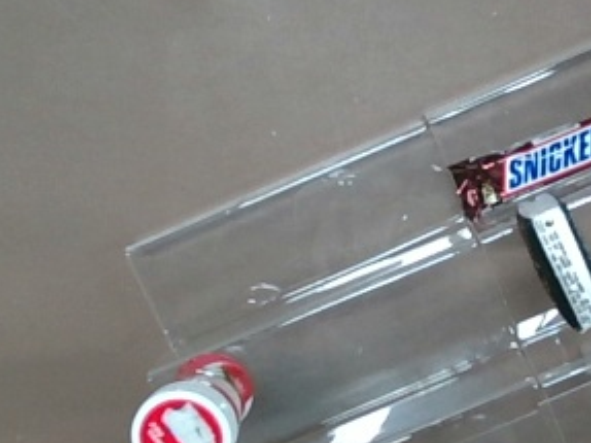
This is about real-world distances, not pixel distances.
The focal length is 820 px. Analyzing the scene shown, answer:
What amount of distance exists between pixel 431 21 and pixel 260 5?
0.383 feet

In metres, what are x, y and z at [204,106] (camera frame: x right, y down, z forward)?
(-0.061, -0.079, 0.585)

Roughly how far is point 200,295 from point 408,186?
16.7 centimetres

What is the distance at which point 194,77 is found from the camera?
1.920ft

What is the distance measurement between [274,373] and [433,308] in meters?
0.12

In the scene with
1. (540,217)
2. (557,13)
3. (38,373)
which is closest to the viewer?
(540,217)

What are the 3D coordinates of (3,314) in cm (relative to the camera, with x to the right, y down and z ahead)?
(-20.4, 6.7, 61.8)

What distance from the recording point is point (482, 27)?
556 millimetres

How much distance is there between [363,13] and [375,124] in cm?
7.6

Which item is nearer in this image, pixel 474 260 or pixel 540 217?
pixel 540 217

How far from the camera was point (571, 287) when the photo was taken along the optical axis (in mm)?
448

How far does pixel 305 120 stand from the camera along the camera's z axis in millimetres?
577

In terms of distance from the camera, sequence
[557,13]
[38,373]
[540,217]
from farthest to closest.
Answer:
[38,373] > [557,13] > [540,217]

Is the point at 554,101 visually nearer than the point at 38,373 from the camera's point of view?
Yes

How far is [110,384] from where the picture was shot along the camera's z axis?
2.002 feet

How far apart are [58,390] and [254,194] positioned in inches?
7.92

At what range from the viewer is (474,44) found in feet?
1.83

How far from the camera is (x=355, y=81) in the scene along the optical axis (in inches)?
22.47

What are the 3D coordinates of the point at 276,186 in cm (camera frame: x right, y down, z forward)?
(-1.2, -2.4, 57.9)

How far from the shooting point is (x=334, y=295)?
22.74 inches

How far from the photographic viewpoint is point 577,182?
21.60 inches

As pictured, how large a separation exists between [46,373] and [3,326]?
1.77 inches
